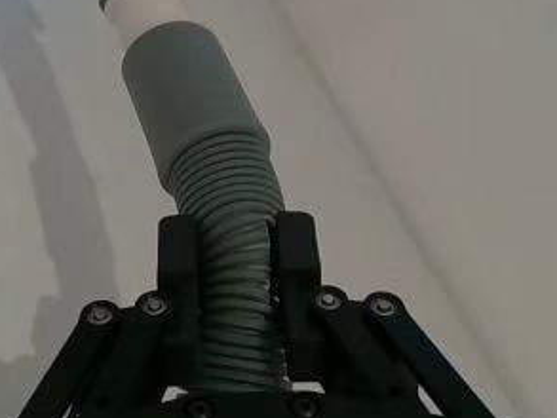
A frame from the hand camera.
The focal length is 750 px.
The surface at 502,94 vs the surface at 291,413: is the first one farther from the camera? Yes or no?
=> Yes
Can you measure the surface at 502,94 to the surface at 149,342? [centimetres] A rough figure will do.
=> Approx. 57 centimetres
What's the camera depth reading for the surface at 107,342? [centimetres] A rough figure will do.
=> Approx. 14 centimetres
